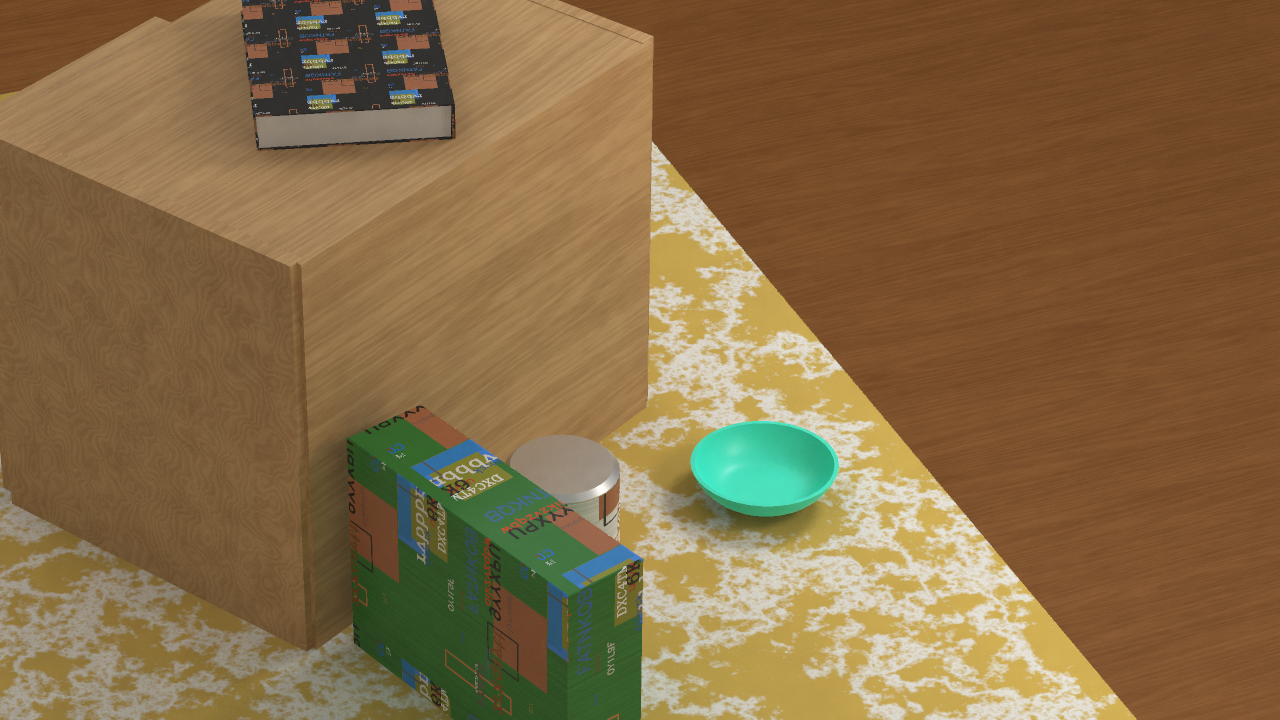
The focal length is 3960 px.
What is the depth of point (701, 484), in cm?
264.0
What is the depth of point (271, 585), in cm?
251.7
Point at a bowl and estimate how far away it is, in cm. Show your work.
Position in the image: (764, 467)
Edge pixels: (691, 469), (838, 469)
Span in the image = 838 - 691 = 147 px
Physical span: about 9.9 cm
Depth = focal length * physical span / span in the image = 3960 * 9.9 / 147 = 266.7 cm
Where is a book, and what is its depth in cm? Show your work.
Position in the image: (346, 73)
Edge pixels: (248, 75), (446, 63)
Span in the image = sqrt((446 - 248)^2 + (75 - 63)^2) = 198 px
Physical span: about 12.5 cm
Depth = focal length * physical span / span in the image = 3960 * 12.5 / 198 = 250.0 cm
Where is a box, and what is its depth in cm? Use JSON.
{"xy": [487, 582], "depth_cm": 237.6}
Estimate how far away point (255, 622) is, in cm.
254.5
